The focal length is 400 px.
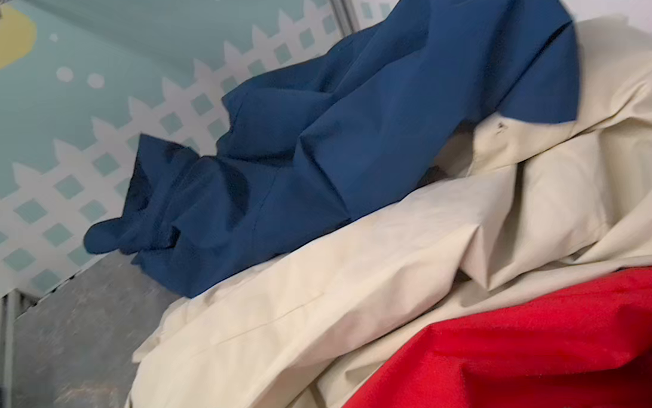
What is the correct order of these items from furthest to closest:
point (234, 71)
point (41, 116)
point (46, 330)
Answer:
1. point (234, 71)
2. point (41, 116)
3. point (46, 330)

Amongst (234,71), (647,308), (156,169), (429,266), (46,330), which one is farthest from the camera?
(234,71)

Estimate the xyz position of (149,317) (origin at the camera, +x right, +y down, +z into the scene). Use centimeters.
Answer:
(-21.2, 13.2, 53.8)

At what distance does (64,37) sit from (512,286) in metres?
0.695

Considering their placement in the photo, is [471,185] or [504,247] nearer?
[504,247]

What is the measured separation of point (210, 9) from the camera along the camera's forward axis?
736mm

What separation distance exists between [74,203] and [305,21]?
0.508m

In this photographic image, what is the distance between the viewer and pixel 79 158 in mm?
715

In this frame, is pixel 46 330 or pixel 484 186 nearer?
pixel 484 186

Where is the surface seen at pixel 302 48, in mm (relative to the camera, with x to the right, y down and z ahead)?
(-39, -292, 839)

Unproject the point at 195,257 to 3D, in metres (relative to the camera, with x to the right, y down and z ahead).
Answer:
(-0.142, 0.057, 0.483)

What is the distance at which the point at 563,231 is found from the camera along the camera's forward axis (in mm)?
249

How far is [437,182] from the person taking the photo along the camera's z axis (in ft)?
1.100

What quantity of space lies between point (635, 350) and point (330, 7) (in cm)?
80.7

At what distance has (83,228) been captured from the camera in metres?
0.751

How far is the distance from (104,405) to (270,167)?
29.6 centimetres

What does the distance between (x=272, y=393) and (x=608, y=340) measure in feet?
0.693

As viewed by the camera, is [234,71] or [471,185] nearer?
[471,185]

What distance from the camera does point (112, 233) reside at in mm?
583

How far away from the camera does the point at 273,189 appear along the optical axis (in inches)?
17.97

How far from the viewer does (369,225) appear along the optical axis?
345 mm

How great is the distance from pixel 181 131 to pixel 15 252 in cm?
30.3

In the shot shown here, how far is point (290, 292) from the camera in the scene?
0.356 metres
